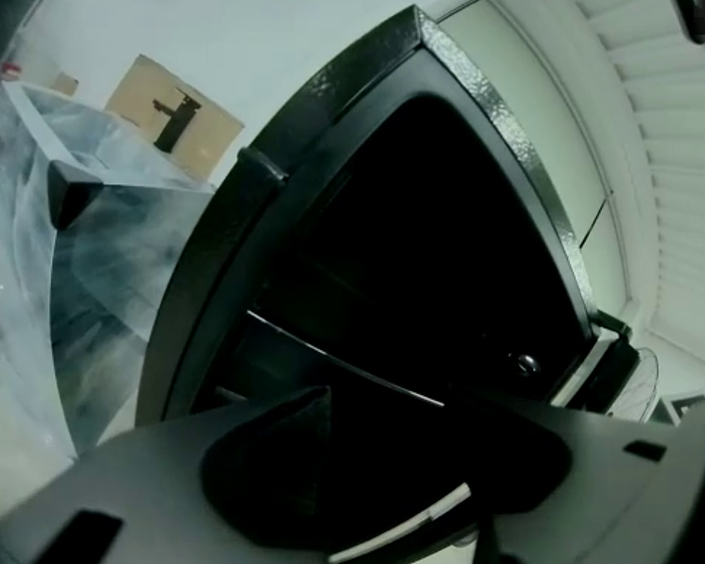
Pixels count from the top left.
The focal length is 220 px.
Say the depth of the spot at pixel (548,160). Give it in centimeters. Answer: 87.6
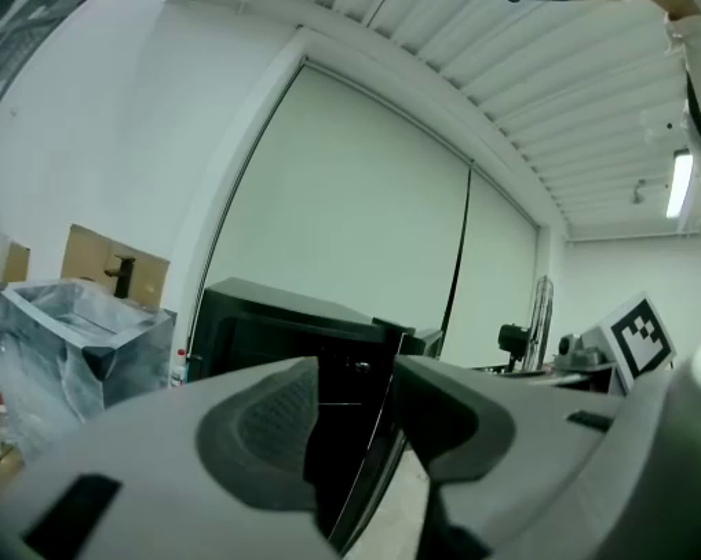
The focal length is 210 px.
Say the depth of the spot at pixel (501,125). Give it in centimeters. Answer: 142.8
